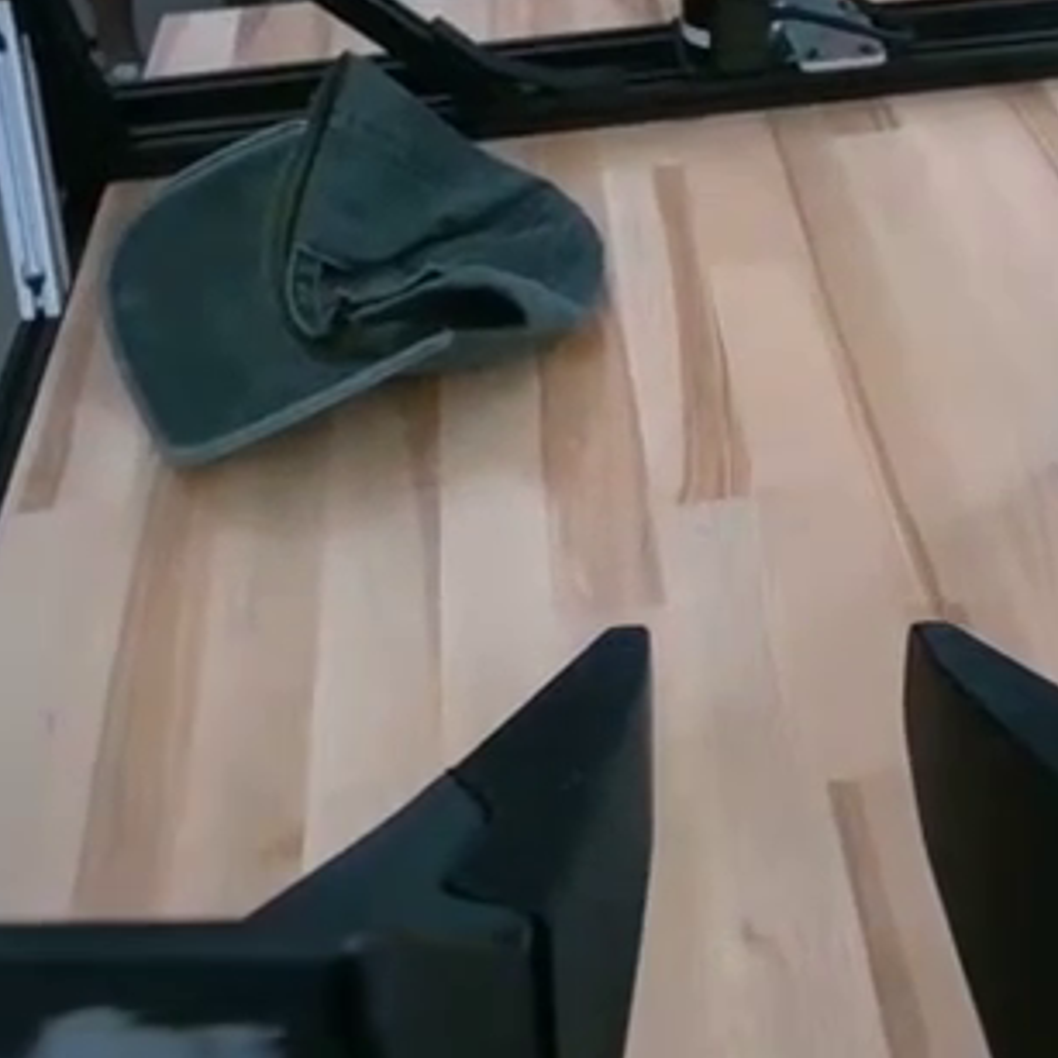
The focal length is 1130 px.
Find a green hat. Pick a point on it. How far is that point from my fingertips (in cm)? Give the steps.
Where the fingertips would meet: at (803, 687), depth: about 10.9 cm
Green hat: at (342, 287), depth: about 53.8 cm
Forward = object depth - fingertip depth = 53.8 - 10.9 = 42.9 cm
Right of the fingertips: about -17.9 cm
Down from the fingertips: about -11.8 cm
Total distance = sqrt(forward^2 + right^2 + down^2) = sqrt(42.9^2 + (-17.9)^2 + (-11.8)^2) = 48.0 cm
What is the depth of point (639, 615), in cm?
43.7
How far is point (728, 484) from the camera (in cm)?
47.7
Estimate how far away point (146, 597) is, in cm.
44.8
